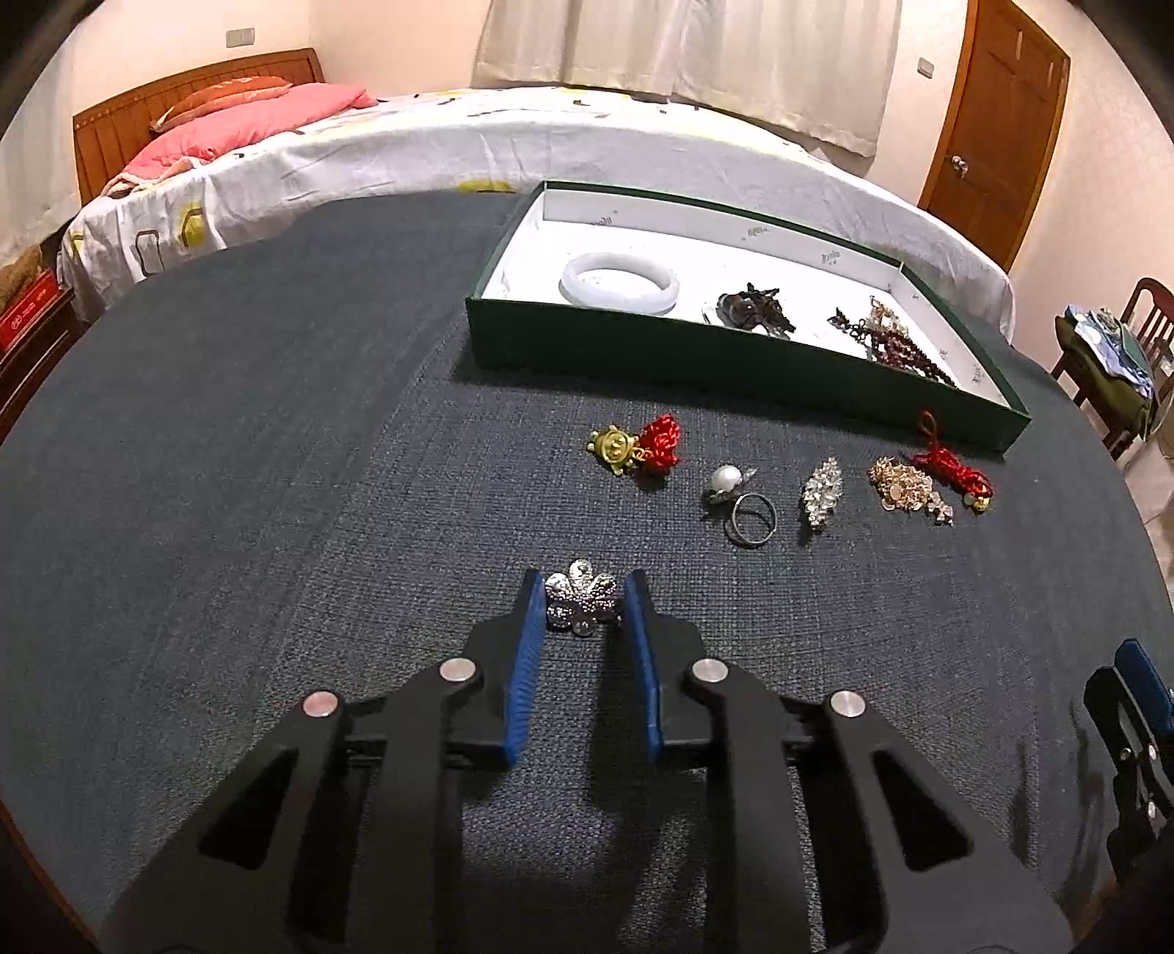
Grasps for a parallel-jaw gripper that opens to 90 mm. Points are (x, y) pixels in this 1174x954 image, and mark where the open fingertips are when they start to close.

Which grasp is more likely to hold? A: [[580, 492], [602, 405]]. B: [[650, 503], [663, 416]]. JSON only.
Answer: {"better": "B", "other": "slips"}

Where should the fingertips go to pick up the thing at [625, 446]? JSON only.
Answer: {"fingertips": [[648, 415], [651, 502]]}

